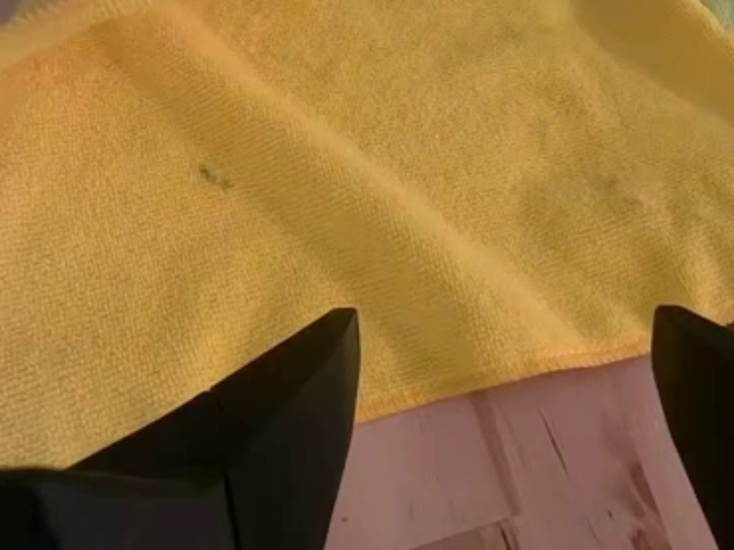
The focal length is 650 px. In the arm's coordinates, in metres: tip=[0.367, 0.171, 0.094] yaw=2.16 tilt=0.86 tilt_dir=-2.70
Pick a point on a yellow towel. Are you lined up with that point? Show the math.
Yellow towel: pixel (403, 106)
Spot straight below the gripper: (423, 444)
Offset right in the picture ≈ -0.012 m
Offset up in the picture ≈ 0.127 m
Picture right, in the arm's axes = (cos(yaw), sin(yaw)) = (cos(2.16), sin(2.16)) = (-0.556, 0.831)
Picture up, in the arm's axes = (-sin(yaw), cos(yaw)) = (-0.831, -0.556)
Move = offset right × picture right + offset up × picture up = -0.012 × (-0.556, 0.831) + 0.127 × (-0.831, -0.556) = (-0.099, -0.081) m
Goal = tip + move = (0.367, 0.171) + (-0.099, -0.081) = (0.268, 0.090) m
Length of the move = √((-0.099)² + (-0.081)²) = 0.128 m
Lined up (within 0.02 m)? 0.128 ≥ 0.02, so no
